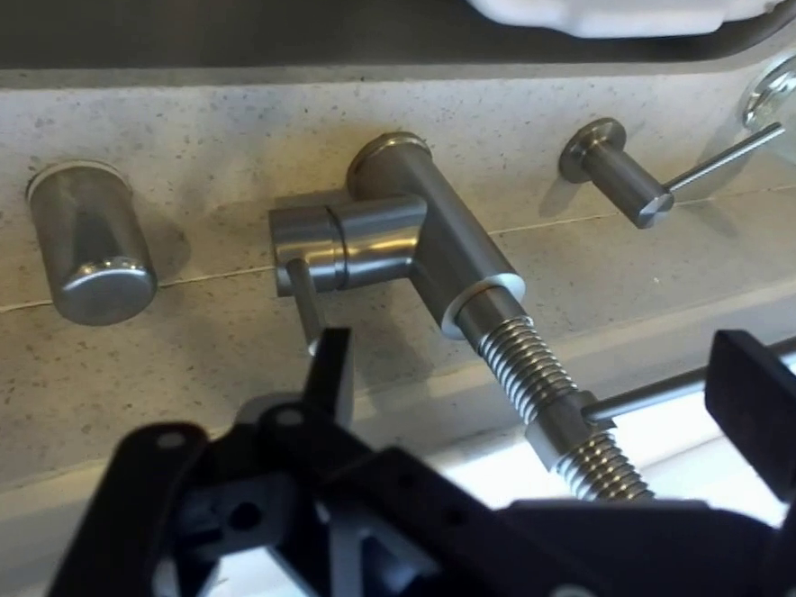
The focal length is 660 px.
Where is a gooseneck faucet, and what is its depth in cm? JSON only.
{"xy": [465, 258], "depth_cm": 32.3}
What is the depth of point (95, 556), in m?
0.08
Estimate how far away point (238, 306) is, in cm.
37.8
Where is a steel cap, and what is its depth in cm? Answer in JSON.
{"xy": [93, 246], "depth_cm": 27.7}
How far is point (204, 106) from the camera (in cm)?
31.2
